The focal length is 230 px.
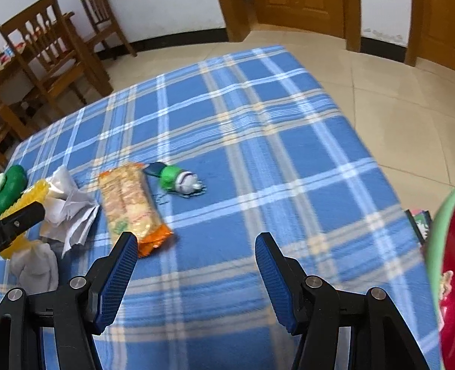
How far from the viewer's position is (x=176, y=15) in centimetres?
146.0

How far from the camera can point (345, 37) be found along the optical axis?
1.297 m

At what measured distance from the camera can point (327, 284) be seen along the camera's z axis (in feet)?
0.252

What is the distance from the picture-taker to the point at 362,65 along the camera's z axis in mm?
1118

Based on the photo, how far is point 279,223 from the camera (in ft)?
0.522

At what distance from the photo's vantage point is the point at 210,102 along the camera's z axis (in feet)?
0.826

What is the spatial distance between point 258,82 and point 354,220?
0.619 feet

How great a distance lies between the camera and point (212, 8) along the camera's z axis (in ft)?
4.380

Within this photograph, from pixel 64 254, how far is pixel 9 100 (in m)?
2.582

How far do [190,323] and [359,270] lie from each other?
115 mm

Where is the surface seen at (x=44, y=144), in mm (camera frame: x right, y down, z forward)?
(-313, -68, 305)

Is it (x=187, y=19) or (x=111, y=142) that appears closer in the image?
(x=111, y=142)

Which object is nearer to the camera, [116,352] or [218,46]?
[116,352]

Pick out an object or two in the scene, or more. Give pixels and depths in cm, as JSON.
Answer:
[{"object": "long orange cracker wrapper", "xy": [132, 205], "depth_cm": 16.7}, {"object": "blue checked cloth", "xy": [241, 130], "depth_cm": 21.6}]

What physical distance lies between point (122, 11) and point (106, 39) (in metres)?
0.422

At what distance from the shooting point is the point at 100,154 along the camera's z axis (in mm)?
245

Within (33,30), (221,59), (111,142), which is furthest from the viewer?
(33,30)

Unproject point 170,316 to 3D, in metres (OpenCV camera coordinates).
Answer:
(-0.036, 0.090, 0.136)
